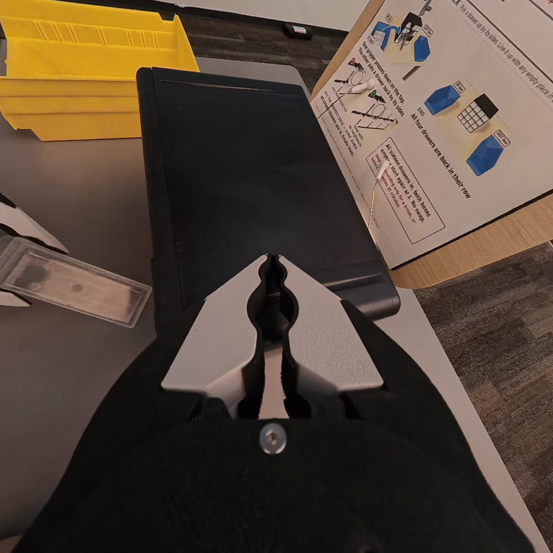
lens-to-surface at (378, 208) distance	11 inches.
viewer distance to the surface at (464, 62)	8 inches.
camera depth of the surface at (464, 276)	59 inches.
the surface at (520, 377) camera depth	50 inches.
the surface at (222, 357) vs the surface at (108, 161) closest	The surface at (222, 357).
the surface at (517, 439) distance from lens	44 inches.
